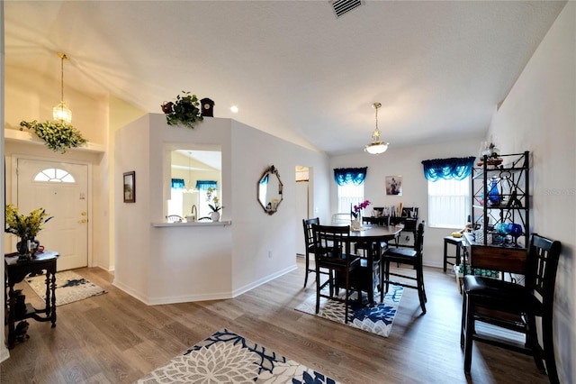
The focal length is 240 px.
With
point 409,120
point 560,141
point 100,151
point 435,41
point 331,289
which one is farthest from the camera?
point 100,151

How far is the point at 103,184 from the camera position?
469cm

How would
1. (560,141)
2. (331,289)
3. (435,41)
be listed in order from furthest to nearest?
(331,289) > (435,41) > (560,141)

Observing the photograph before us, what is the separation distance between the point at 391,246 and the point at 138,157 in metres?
4.12

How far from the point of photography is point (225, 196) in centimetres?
322

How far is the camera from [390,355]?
2.00m

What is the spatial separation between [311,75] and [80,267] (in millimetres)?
5468

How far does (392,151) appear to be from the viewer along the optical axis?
202 inches

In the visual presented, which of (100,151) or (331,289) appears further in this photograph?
(100,151)

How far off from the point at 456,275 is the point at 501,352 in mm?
1542

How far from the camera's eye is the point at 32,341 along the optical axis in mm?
2217

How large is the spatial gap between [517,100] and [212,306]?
13.4ft

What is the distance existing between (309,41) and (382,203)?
3758 mm

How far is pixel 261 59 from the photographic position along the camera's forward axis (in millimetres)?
2902

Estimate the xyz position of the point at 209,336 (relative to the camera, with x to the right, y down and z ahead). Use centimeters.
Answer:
(-75, 138, 229)

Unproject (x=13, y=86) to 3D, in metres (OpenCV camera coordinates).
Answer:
(-4.48, -1.71, 3.90)

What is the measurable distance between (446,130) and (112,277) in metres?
6.24

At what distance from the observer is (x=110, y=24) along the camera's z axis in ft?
9.41

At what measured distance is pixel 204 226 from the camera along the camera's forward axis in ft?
10.3

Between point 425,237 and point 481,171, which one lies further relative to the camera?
point 425,237

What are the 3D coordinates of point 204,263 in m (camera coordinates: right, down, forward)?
(-1.10, 0.94, 3.15)

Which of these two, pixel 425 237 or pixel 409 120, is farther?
pixel 425 237

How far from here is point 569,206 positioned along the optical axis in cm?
153
